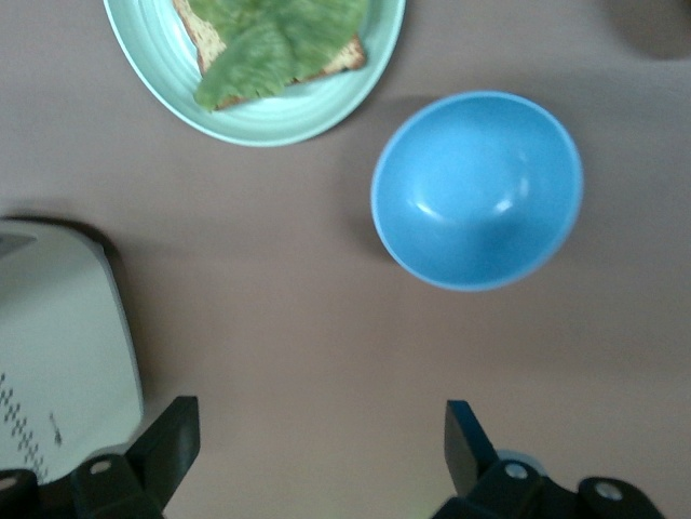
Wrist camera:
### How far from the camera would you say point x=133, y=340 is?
about 43.1 centimetres

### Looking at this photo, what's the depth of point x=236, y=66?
about 26.7 centimetres

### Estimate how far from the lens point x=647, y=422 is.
about 40.5 centimetres

